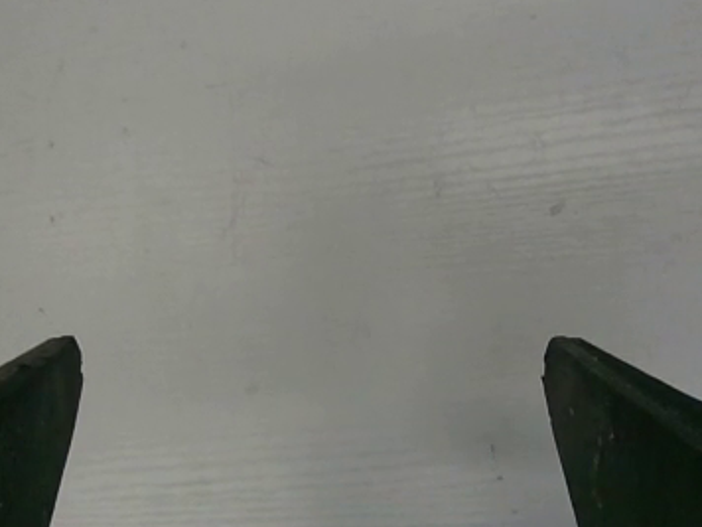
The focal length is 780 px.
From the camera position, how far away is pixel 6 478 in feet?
0.38

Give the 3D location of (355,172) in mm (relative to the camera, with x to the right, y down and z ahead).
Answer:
(1, -32, 269)

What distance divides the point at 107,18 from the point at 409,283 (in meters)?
0.16

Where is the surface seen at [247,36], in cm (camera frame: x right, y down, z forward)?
(-3.8, -8.4, 28.2)

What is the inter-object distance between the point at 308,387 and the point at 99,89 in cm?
14.1

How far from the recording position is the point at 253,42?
0.924 feet

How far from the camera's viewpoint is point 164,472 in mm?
281

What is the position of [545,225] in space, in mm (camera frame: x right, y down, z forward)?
(62, -12, 252)

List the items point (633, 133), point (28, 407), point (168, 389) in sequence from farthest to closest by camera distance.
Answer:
point (168, 389) > point (633, 133) > point (28, 407)

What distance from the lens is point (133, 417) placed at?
285 mm

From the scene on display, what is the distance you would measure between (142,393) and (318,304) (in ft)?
0.25

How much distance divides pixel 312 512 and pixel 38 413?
156 millimetres

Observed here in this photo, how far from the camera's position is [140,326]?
0.29m

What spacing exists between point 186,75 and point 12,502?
7.94 inches

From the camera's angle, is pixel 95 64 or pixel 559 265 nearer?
pixel 559 265

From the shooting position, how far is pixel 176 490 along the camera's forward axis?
0.28m

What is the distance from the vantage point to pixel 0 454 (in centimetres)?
11.3

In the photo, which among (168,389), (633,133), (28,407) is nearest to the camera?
(28,407)

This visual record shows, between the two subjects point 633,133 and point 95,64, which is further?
point 95,64

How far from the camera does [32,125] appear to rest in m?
0.30

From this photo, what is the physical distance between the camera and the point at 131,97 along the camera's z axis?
0.962 feet

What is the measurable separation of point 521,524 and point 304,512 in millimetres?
72
